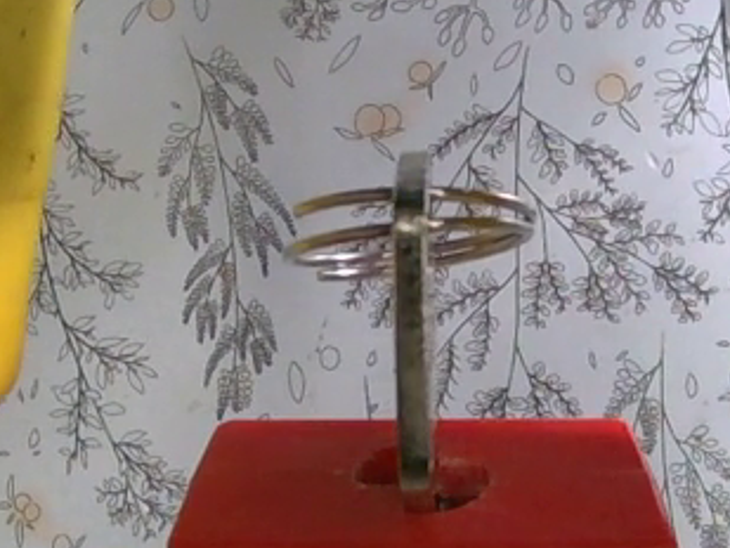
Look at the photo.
farther target (the key at [409, 327], the spot at pixel [662, 388]): The spot at pixel [662, 388].
lens-to-spot at pixel [74, 95] distance: 280 mm.
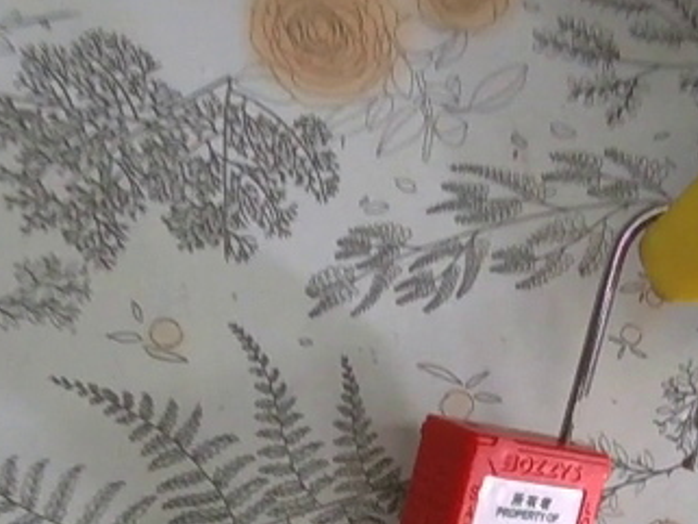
farther target (the spot at pixel [670, 122], the floral bench at [57, 381]): The spot at pixel [670, 122].
lens-to-spot at pixel [138, 359] distance: 197 mm.
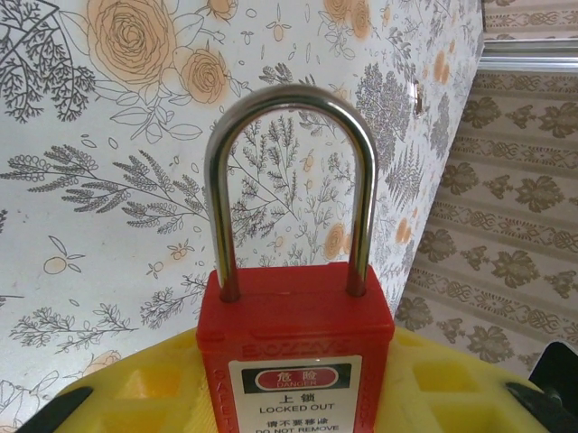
farther target (the spot at pixel [238, 294], the spot at pixel [89, 123]): The spot at pixel [89, 123].
lens-to-spot at pixel [225, 229] distance: 72 mm.
